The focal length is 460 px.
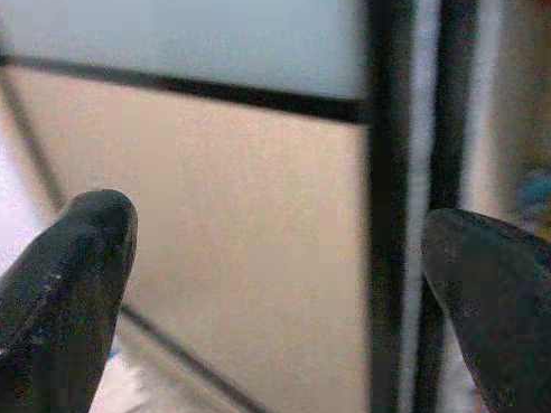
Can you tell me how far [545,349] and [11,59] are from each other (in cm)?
87.8

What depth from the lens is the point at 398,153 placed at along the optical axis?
0.348m

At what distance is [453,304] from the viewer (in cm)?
9.3

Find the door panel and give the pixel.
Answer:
[225, 225]

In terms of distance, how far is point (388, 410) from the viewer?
52.8 cm

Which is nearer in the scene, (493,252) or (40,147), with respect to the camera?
(493,252)

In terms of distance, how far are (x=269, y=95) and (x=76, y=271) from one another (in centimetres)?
34.6

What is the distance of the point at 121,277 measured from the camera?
88mm

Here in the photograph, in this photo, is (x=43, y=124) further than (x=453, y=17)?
Yes

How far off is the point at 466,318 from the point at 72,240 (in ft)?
0.234

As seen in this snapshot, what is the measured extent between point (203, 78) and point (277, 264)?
21.6 centimetres

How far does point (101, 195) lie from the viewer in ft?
0.301

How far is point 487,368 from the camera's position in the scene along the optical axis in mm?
81

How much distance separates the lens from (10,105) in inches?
32.53

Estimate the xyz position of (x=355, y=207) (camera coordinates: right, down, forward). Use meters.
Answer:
(0.068, 0.001, 0.394)

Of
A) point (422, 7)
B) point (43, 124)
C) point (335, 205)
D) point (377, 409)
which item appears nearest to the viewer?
point (422, 7)

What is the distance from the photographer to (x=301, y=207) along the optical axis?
43.7 cm

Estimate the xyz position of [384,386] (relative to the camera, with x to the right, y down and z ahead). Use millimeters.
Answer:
(117, 195, 506)
